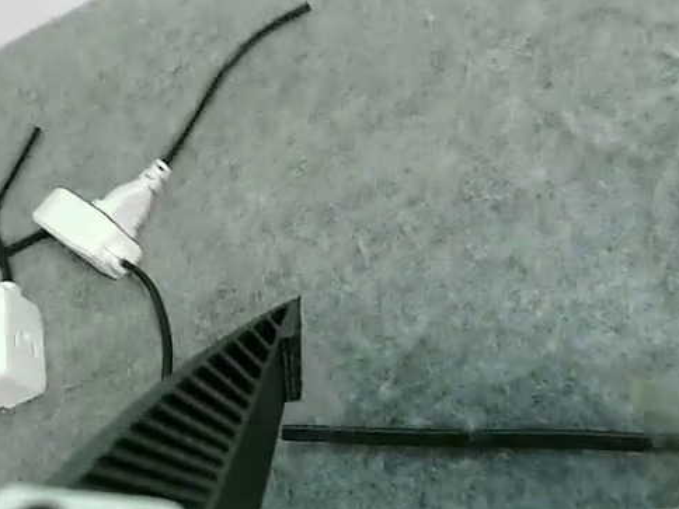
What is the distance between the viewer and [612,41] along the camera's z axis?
0.845 ft

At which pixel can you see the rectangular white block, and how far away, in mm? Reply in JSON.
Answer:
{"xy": [0, 349], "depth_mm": 264}

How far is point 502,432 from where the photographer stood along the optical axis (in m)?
0.204

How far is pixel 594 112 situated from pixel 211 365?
0.644 ft

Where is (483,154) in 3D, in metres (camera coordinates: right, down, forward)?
(0.058, -0.040, 0.255)

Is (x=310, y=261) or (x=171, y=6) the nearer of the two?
(x=310, y=261)

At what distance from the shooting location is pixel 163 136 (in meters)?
0.330

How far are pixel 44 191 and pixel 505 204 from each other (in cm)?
24.8

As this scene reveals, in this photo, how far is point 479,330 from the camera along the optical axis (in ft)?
0.728

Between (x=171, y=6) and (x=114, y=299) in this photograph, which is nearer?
(x=114, y=299)

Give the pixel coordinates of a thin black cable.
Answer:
(483, 442)

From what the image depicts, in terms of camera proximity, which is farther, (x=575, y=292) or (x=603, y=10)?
(x=603, y=10)

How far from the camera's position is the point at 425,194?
0.838ft

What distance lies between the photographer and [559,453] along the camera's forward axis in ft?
0.647

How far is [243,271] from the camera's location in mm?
270

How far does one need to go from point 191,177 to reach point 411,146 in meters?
0.111

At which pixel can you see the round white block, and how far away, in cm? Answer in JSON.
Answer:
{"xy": [76, 230], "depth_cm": 28.1}

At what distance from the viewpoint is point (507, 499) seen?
19.7cm

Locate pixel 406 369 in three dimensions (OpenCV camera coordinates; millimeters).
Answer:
(23, 40, 225)

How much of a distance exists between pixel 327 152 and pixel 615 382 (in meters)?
0.150
